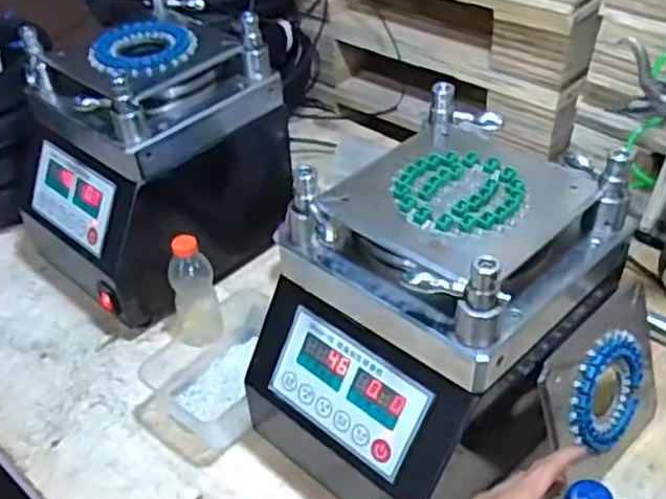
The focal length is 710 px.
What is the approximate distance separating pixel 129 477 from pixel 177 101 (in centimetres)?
42.0

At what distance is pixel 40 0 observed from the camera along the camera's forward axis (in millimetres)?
1858

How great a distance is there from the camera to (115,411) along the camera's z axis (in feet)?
2.580

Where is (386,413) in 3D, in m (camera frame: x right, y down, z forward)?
(0.044, 0.137, 0.574)

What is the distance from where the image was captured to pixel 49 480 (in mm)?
713

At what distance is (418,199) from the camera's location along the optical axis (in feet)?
1.926

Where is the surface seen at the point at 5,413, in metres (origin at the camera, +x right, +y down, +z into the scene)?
(-0.376, 0.190, 0.788)

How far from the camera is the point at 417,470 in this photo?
1.825 feet

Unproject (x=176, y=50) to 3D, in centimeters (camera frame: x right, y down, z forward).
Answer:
(-17.3, -21.1, 82.8)

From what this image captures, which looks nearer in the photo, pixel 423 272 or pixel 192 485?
pixel 423 272

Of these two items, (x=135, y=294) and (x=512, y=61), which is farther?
(x=512, y=61)

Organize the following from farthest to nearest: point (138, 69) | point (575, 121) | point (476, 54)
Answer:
point (476, 54), point (575, 121), point (138, 69)

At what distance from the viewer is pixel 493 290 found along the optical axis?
493 mm

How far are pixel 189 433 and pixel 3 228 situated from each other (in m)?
0.508

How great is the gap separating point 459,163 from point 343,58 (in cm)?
83.5

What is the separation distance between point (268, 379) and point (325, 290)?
0.364 feet

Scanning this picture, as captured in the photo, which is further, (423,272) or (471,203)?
(471,203)

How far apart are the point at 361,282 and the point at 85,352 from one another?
45.2 centimetres

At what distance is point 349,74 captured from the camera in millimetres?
1424

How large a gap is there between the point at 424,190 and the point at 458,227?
52 millimetres

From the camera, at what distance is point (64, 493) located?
700 millimetres

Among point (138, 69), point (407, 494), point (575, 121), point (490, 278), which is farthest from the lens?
point (575, 121)

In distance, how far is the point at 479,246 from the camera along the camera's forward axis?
1.791 ft
